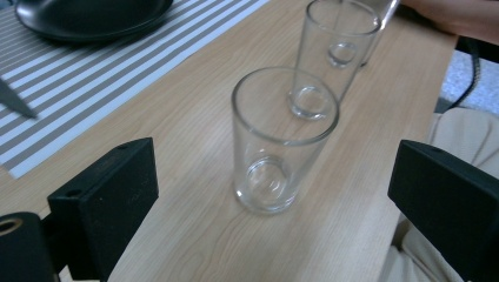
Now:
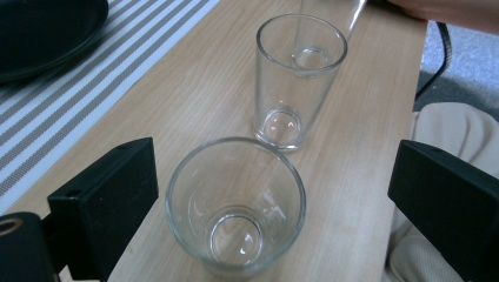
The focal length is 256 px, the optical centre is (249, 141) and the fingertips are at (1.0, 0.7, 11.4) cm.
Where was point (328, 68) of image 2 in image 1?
[365, 35]
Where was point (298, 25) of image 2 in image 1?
[341, 8]
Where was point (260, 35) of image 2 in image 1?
[309, 8]
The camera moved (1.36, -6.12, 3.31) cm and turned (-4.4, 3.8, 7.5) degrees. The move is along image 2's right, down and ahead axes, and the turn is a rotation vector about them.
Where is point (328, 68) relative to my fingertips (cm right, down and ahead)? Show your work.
Same point in image 1: (365, 35)
Lens distortion: small
Corrected for the turn = (365, 35) rotated by (4.4, -3.8, -7.5) degrees = (333, 1)
Disparity in y = 1 - 68 = -67 px
Pixels from centre = 1 - 141 = -140 px
Depth = (focal length * move down - pixels from centre * move ahead) / disparity = (256 * (-6.12) - (-140) * 3.31) / (-67) = (-1566.72 - (-463.4)) / (-67) = -1103.32 / (-67) = 16.5 cm
Right of the camera = (x - centre x) * depth / focal length = (328 - 249) * 16.5 / 256 = 5.1 cm
Down from the camera = (y - centre y) * depth / focal length = (68 - 141) * 16.5 / 256 = -4.7 cm
Offset = (right, down, depth) - fingertips = (5.1, -4.7, 16.5) - (1.0, 0.7, 11.4) = (4.1, -5.4, 5.1) cm
Between the fingers? no
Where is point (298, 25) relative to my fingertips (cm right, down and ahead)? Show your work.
Same point in image 1: (341, 8)
Lens distortion: small
Corrected for the turn = (341, 8) rotated by (4.4, -3.8, -7.5) degrees = (306, -25)
Disparity in y = -25 - 25 = -50 px
Pixels from centre = -25 - 141 = -166 px
Depth = (focal length * move down - pixels from centre * move ahead) / disparity = (256 * (-6.12) - (-166) * 3.31) / (-50) = (-1566.72 - (-549.46)) / (-50) = -1017.26 / (-50) = 20.3 cm
Right of the camera = (x - centre x) * depth / focal length = (298 - 249) * 20.3 / 256 = 3.9 cm
Down from the camera = (y - centre y) * depth / focal length = (25 - 141) * 20.3 / 256 = -9.2 cm
Offset = (right, down, depth) - fingertips = (3.9, -9.2, 20.3) - (1.0, 0.7, 11.4) = (2.9, -9.9, 8.9) cm
Between the fingers? no
